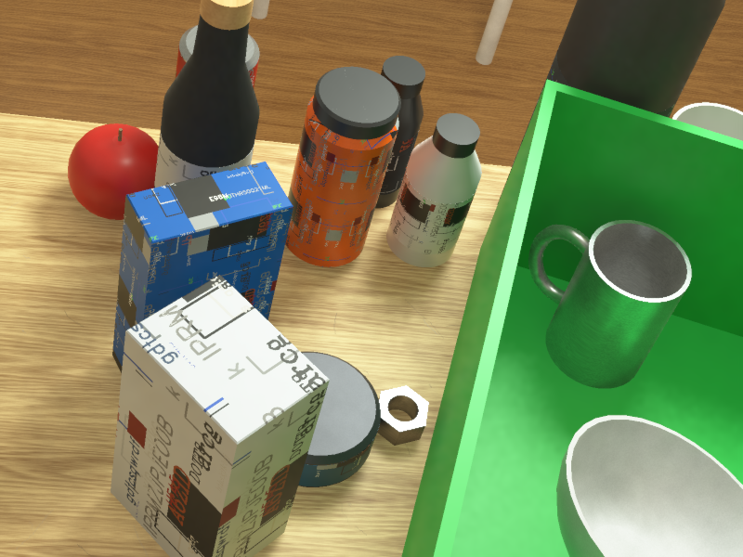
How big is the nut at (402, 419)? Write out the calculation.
Actual span ~ 3.8 cm
Opposite edges: (402, 443), (403, 386)
Apparent span = sqrt((403 - 402)**2 + (443 - 386)**2) = 57 px
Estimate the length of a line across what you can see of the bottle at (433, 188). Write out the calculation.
Actual span ~ 4.9 cm
Opposite edges: (403, 178), (471, 201)
Apparent span = sqrt((471 - 403)**2 + (201 - 178)**2) = 72 px
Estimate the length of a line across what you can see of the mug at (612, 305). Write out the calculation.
Actual span ~ 11.7 cm
Opposite edges: (606, 223), (618, 386)
Apparent span = sqrt((618 - 606)**2 + (386 - 223)**2) = 163 px
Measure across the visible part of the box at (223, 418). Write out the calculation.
Actual span ~ 11.0 cm
Opposite edges: (118, 408), (315, 427)
Apparent span = sqrt((315 - 118)**2 + (427 - 408)**2) = 198 px
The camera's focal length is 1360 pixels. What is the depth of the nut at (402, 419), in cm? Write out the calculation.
Distance from the camera = focal length * actual span / apparent span = 1360 * 3.8 / 57 = 90.7 cm
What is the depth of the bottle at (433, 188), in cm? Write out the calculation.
Distance from the camera = focal length * actual span / apparent span = 1360 * 4.9 / 72 = 92.6 cm
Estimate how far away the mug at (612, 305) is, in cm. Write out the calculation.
Distance from the camera = focal length * actual span / apparent span = 1360 * 11.7 / 163 = 97.6 cm
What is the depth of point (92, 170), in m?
0.911
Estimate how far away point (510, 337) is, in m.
0.954
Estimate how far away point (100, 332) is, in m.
0.892
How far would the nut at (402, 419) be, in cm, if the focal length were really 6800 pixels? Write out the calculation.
Distance from the camera = focal length * actual span / apparent span = 6800 * 3.8 / 57 = 453.3 cm
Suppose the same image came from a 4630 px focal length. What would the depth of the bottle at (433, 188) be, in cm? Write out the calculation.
Distance from the camera = focal length * actual span / apparent span = 4630 * 4.9 / 72 = 315.1 cm
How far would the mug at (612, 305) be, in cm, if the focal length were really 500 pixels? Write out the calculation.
Distance from the camera = focal length * actual span / apparent span = 500 * 11.7 / 163 = 35.9 cm
